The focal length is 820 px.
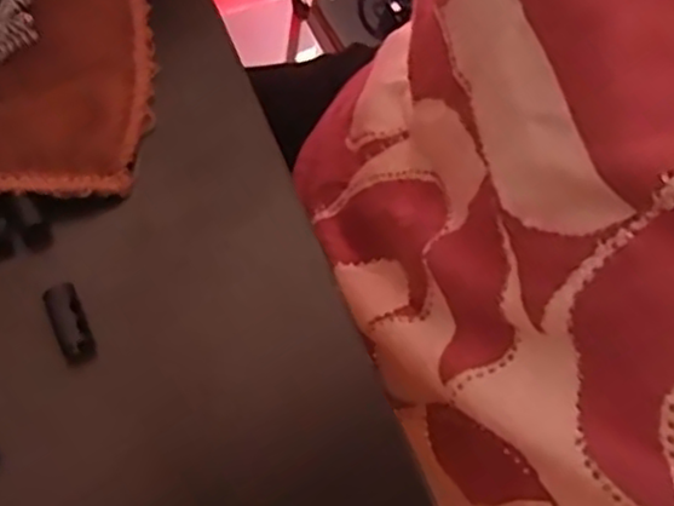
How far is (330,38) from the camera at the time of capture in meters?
0.859

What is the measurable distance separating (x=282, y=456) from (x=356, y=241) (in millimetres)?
120

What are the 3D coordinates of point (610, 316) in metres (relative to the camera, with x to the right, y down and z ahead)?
(0.064, 0.015, 0.203)

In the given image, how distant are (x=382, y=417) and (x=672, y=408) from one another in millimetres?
232

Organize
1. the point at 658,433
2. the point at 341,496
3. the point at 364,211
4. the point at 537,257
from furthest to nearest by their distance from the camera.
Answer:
the point at 341,496 → the point at 364,211 → the point at 537,257 → the point at 658,433

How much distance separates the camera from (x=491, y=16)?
0.232 m

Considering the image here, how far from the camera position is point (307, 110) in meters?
0.520

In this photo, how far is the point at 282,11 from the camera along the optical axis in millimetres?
1126

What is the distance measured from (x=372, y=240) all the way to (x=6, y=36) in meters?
0.157

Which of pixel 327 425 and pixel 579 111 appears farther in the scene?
pixel 327 425

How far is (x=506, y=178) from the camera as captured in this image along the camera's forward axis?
0.235 meters

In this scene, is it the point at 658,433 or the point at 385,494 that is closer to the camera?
the point at 658,433

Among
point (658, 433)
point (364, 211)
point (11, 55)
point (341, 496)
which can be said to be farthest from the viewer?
point (341, 496)

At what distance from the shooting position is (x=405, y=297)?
0.308 metres

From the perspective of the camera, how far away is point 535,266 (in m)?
0.228

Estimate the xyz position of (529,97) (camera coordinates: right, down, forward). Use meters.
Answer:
(0.049, -0.040, 0.219)

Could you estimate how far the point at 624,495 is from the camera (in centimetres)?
19.8

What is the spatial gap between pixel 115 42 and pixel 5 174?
63 millimetres

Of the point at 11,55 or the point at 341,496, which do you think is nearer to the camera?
the point at 11,55

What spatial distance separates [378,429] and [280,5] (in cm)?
83.5

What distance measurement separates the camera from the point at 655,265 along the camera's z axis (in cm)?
19.0

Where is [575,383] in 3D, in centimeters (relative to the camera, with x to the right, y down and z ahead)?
(6.1, 3.4, 22.2)

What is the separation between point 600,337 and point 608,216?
0.097 ft
